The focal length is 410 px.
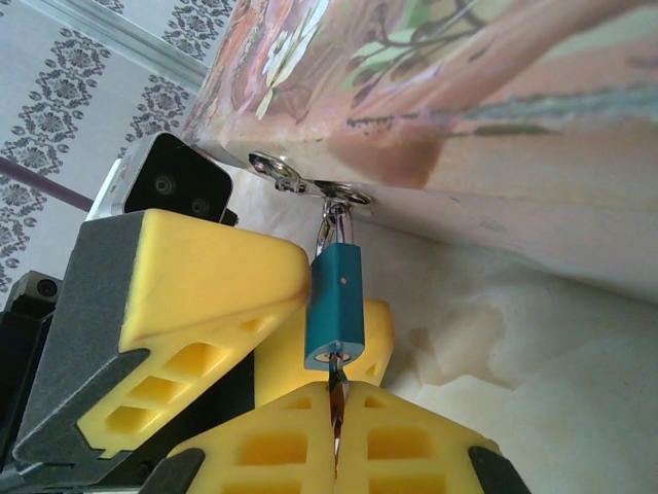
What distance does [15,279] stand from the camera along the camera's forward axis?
0.539m

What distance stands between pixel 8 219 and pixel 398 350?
610 mm

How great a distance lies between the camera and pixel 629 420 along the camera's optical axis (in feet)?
0.297

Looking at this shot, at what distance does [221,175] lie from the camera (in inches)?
7.14

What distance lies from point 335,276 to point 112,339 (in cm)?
4.6

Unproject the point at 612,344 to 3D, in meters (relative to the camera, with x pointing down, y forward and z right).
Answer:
(0.023, 0.098, 0.069)

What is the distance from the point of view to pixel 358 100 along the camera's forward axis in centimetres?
6.5

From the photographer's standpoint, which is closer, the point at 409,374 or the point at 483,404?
the point at 483,404

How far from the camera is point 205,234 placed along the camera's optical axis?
0.290 ft

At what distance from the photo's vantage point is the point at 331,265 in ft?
0.302

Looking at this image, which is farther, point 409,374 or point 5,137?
point 5,137

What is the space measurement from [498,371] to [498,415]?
1.2 centimetres

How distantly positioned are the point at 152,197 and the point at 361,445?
127 mm

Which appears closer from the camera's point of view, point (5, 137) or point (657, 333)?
point (657, 333)

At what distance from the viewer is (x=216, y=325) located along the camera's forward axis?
0.080 meters

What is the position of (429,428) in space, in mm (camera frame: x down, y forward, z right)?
(31, 70, 17)

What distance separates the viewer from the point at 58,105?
0.601 meters

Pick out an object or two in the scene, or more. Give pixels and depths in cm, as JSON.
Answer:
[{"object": "padlock", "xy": [336, 304], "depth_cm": 8.7}, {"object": "key", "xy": [334, 395], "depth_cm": 8.3}]
